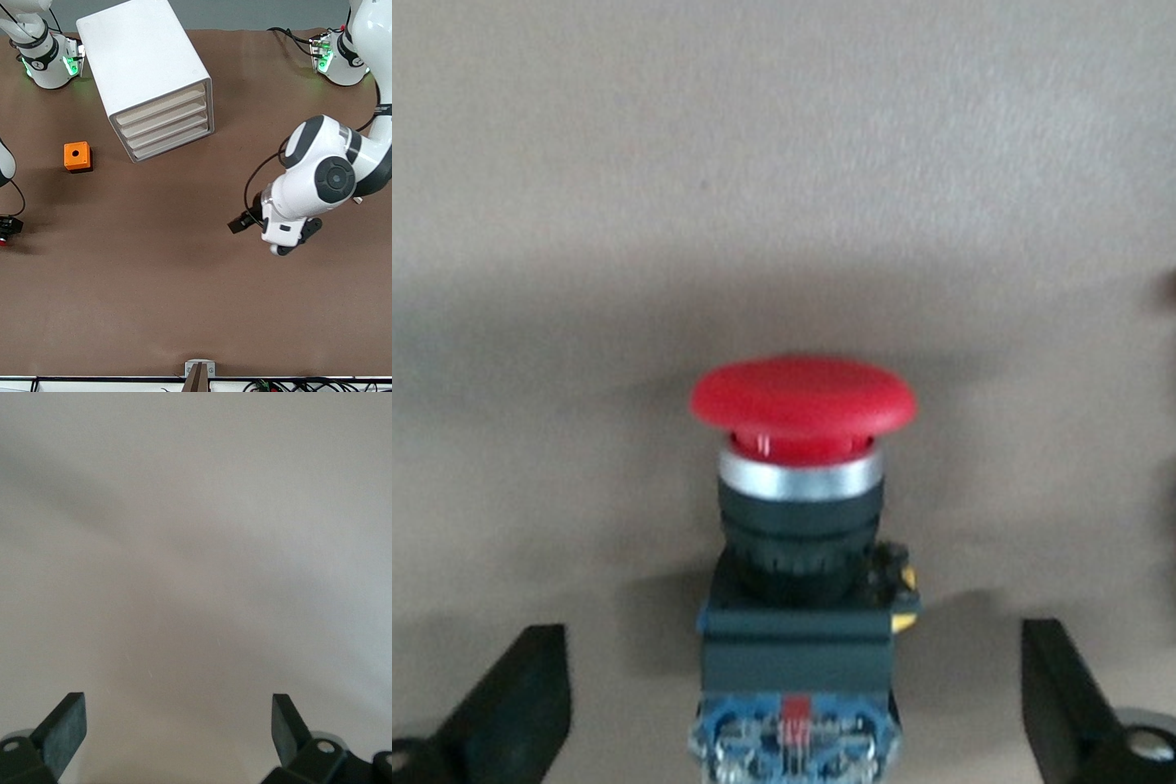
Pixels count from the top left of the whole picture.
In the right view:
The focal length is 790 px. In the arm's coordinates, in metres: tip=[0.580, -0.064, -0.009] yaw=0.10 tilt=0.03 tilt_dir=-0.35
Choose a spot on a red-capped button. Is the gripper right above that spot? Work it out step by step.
Red-capped button: pixel (802, 531)
Where the gripper would land: (794, 637)
Offset right in the picture ≈ 0.002 m
Offset up in the picture ≈ 0.035 m
Picture right, in the arm's axes = (cos(yaw), sin(yaw)) = (cos(0.10), sin(0.10)) = (0.995, 0.100)
Picture up, in the arm's axes = (-sin(yaw), cos(yaw)) = (-0.100, 0.995)
Move = offset right × picture right + offset up × picture up = 0.002 × (0.995, 0.100) + 0.035 × (-0.100, 0.995) = (-0.002, 0.035) m
Goal = tip + move = (0.580, -0.064) + (-0.002, 0.035) = (0.578, -0.029) m
Length of the move = √((-0.002)² + 0.035²) = 0.035 m
Lined up (within 0.02 m)? 0.035 ≥ 0.02, so no
